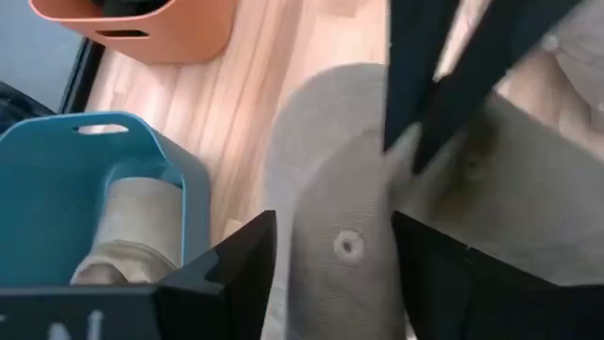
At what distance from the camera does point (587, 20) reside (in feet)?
0.839

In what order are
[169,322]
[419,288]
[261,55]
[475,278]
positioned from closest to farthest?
1. [169,322]
2. [475,278]
3. [419,288]
4. [261,55]

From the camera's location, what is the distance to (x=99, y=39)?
0.335 metres

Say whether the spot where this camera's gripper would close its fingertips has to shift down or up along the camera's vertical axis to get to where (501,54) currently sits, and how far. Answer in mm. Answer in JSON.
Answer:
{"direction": "up", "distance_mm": 45}

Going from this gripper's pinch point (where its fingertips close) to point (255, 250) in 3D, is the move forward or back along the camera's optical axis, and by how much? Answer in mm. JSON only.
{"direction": "back", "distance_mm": 33}

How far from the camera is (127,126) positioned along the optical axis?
0.287 meters

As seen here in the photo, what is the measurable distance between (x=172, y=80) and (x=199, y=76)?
39mm

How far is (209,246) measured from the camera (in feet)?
1.148

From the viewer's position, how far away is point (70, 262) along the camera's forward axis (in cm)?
35.0

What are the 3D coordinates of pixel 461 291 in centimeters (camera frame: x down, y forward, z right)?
(2.4, 6.3, 3.3)

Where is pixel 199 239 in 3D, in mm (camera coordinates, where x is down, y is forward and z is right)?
(70, 323, -111)

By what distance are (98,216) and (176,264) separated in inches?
5.63

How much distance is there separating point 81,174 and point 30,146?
0.065 metres

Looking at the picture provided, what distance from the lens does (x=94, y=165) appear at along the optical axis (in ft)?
1.205

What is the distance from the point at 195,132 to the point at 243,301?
0.345 metres

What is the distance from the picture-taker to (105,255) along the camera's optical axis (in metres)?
0.305

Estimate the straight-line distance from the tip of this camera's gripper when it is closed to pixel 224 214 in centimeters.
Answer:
27.3

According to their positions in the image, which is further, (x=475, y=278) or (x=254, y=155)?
(x=254, y=155)

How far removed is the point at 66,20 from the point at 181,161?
179mm

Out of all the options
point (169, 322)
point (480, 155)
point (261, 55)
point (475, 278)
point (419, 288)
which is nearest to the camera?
point (169, 322)

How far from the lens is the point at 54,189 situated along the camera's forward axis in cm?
33.6

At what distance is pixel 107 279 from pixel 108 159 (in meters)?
0.142

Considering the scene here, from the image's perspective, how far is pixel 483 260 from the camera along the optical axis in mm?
68

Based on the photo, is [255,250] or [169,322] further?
[255,250]

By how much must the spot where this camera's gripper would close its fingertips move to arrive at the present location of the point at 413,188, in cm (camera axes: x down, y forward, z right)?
(-1.4, 0.0, 2.9)

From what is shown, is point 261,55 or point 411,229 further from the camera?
point 261,55

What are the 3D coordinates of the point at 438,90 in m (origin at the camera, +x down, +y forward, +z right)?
(-0.021, 0.076, 0.033)
